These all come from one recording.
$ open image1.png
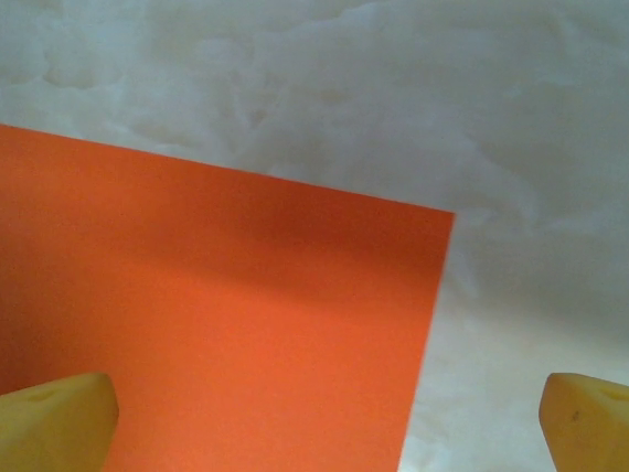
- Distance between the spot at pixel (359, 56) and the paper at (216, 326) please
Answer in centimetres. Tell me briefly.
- About 9.5 cm.
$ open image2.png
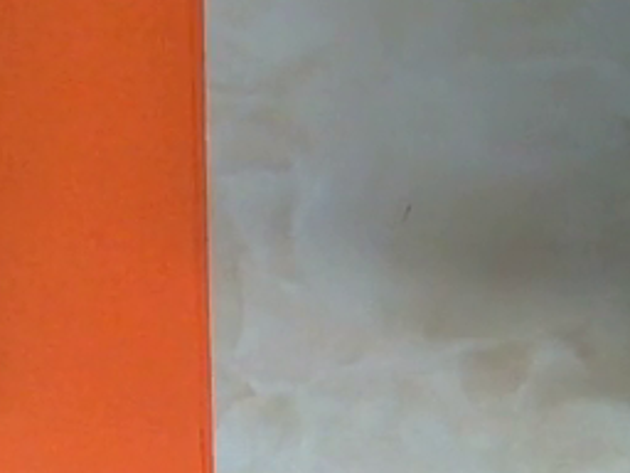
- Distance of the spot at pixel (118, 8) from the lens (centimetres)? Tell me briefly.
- Roughly 14.7 cm.
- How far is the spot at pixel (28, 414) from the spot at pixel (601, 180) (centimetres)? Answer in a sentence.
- My estimate is 10.4 cm.
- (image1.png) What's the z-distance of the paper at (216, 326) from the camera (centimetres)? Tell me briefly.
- Roughly 14.2 cm.
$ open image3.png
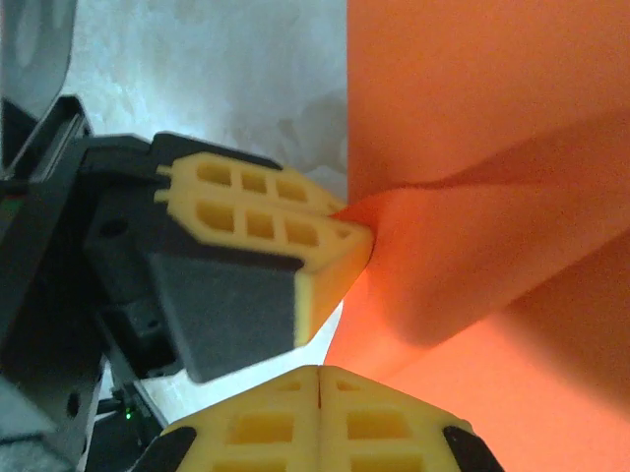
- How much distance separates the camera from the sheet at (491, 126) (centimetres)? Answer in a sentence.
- It's 9.3 cm away.
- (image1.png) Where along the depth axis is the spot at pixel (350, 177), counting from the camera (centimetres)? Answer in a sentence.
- I'd estimate 13.1 cm.
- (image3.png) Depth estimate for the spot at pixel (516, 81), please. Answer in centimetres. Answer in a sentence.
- I'd say 8.7 cm.
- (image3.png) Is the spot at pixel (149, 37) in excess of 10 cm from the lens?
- yep
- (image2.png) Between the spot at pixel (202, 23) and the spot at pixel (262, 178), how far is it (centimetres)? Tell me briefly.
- ~2.4 cm
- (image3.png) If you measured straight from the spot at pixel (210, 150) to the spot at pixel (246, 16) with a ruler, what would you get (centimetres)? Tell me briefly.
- Straight line: 7.4 cm.
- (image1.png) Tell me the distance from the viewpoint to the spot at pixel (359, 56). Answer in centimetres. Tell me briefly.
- 12.8 cm, roughly.
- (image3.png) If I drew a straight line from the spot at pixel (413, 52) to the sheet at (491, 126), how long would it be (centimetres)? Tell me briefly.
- Best guess: 3.1 cm.
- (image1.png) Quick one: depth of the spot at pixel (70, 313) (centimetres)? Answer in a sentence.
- It's roughly 15.2 cm from the lens.
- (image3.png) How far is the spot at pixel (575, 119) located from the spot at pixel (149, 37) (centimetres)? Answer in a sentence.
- It comes to 23.6 cm.
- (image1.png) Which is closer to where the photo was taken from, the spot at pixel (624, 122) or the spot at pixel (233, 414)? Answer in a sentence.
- The spot at pixel (624, 122) is closer.
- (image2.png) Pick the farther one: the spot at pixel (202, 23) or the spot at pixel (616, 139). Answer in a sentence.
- The spot at pixel (202, 23) is farther.
